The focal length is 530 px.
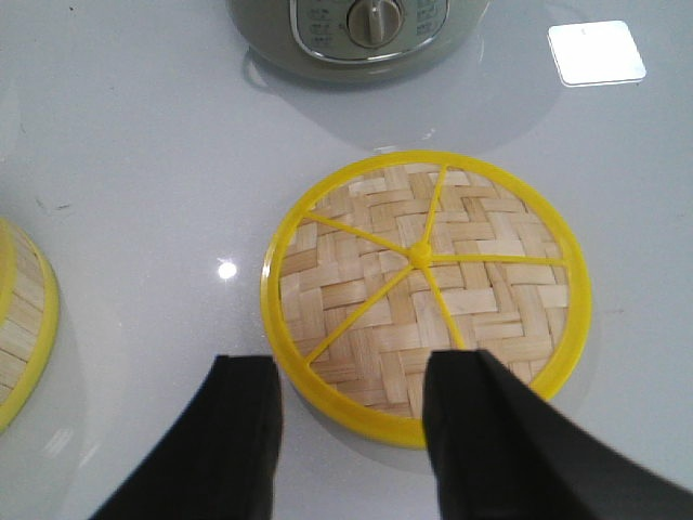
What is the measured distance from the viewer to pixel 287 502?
0.321 meters

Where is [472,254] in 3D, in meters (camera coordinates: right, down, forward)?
(0.086, 0.004, 0.353)

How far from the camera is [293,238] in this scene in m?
0.389

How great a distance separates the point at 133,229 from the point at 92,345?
0.097 metres

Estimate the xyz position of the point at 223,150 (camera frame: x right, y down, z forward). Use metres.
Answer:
(-0.104, -0.085, 0.465)

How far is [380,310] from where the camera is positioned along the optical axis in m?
0.340

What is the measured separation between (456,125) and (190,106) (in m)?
0.242

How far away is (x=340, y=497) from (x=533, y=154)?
299 millimetres

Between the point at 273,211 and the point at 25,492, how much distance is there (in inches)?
9.79

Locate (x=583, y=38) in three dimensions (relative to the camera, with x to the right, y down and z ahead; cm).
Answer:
(22.4, -19.5, 50.2)

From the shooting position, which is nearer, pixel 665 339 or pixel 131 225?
pixel 665 339

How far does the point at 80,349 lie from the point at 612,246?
0.389 meters

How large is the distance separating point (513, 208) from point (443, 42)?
0.532ft

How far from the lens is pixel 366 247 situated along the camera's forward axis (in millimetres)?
364

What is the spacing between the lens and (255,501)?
7.8 cm

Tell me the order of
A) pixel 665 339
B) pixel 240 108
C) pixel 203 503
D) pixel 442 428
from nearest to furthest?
pixel 203 503, pixel 442 428, pixel 665 339, pixel 240 108

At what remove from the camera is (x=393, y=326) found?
335 millimetres

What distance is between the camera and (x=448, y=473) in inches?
3.41

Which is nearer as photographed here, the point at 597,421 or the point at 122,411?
the point at 597,421

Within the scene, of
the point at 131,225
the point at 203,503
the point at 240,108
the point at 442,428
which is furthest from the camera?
the point at 240,108

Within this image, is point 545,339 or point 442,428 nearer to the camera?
point 442,428

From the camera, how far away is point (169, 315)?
38.9 centimetres

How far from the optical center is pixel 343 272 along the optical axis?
359 millimetres
